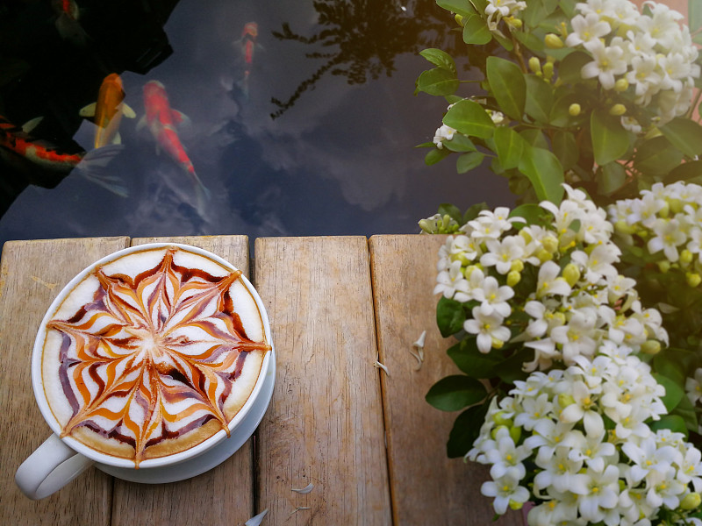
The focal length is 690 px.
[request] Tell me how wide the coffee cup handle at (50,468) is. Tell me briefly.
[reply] It measures about 2.2 cm.
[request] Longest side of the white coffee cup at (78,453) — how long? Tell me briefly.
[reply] It comes to about 14.3 cm.
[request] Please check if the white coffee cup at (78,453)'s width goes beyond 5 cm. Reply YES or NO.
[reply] YES
